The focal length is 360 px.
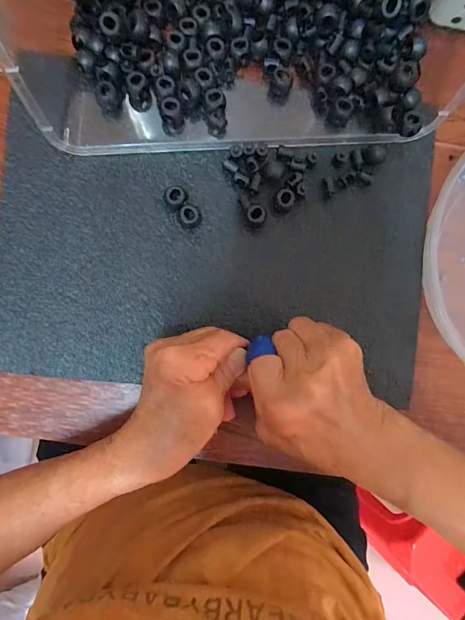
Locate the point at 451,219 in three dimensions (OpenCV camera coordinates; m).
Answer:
(0.183, -0.075, 0.309)

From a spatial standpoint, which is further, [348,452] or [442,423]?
[442,423]

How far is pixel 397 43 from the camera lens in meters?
0.283

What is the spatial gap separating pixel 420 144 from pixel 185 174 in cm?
19.1

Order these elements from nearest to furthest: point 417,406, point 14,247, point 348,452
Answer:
1. point 348,452
2. point 14,247
3. point 417,406

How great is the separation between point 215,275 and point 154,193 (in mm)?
81

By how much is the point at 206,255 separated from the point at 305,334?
0.104 m

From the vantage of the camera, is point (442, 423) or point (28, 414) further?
point (442, 423)

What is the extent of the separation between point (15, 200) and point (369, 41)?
0.292 metres

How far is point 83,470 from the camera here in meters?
0.212

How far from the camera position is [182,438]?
202mm

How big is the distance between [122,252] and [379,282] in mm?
206

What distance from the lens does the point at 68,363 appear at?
10.52 inches

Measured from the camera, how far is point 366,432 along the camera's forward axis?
0.216 metres

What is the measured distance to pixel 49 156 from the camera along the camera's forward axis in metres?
0.276

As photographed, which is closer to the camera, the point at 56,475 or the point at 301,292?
the point at 56,475

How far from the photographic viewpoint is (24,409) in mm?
271

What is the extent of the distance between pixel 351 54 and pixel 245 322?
221 mm

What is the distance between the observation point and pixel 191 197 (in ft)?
0.932

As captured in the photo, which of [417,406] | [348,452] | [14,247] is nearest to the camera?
[348,452]

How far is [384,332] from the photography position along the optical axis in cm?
29.0

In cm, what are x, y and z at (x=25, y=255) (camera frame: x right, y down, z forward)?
(-16.0, -4.1, 26.9)

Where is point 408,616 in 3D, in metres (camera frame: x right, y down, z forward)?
(0.383, 0.670, 0.759)
